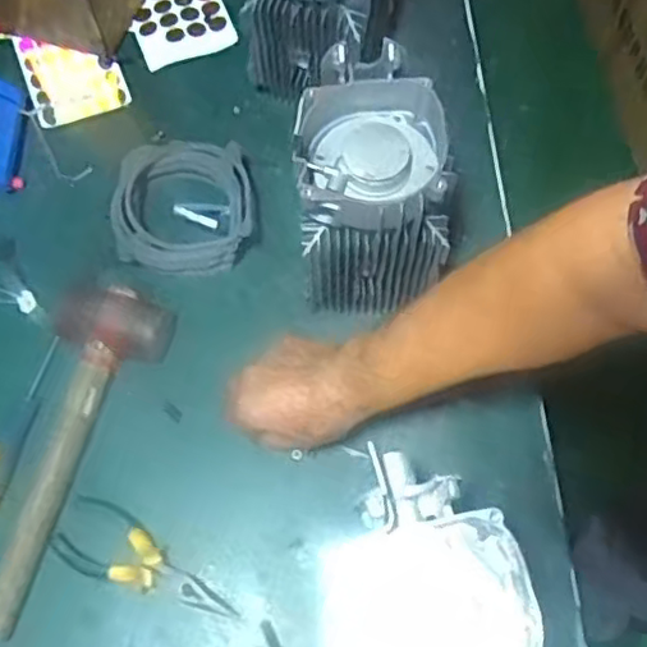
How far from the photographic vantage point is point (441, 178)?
1.709 ft

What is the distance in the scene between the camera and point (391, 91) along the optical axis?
0.56m

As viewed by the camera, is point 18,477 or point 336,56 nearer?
point 336,56

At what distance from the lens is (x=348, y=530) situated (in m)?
0.65

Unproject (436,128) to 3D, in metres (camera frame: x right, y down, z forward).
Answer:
(0.090, -0.155, 0.568)

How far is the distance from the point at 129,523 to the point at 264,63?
1.452 ft

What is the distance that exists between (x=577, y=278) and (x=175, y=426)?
1.344ft

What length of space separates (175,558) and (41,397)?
179 mm

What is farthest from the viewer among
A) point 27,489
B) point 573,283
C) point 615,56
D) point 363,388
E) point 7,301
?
point 615,56

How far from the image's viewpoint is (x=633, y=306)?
38.4cm

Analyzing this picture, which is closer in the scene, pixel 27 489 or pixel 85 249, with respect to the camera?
pixel 27 489

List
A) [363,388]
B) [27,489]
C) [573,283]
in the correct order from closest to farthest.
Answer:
[573,283], [363,388], [27,489]

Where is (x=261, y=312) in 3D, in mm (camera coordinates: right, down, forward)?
(-58, -12, 718)

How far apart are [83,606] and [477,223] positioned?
482 mm

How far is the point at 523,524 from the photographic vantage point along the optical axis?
65.3cm

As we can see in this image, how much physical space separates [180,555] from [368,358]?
245 millimetres

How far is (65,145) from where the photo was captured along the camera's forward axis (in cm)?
76.2

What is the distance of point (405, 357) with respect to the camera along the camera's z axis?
0.49m

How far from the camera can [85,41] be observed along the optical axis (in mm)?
798

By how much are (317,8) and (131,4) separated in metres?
0.30

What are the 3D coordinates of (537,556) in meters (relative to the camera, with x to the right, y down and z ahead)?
(0.184, 0.198, 0.644)

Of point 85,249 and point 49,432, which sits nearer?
point 49,432

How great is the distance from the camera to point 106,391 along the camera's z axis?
666mm
